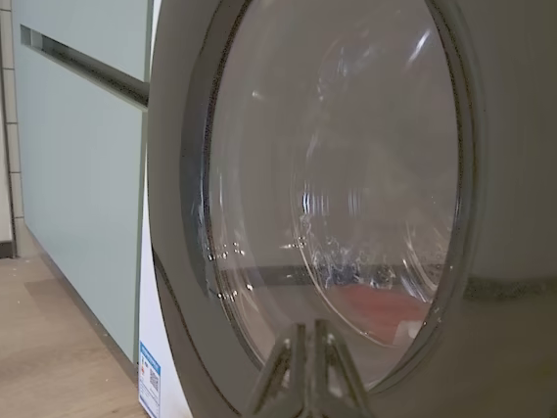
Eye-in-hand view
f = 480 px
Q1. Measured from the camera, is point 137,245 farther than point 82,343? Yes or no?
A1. no

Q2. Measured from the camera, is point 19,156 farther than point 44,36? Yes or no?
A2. yes

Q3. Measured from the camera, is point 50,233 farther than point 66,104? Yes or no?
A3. yes

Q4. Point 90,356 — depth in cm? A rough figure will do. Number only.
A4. 89

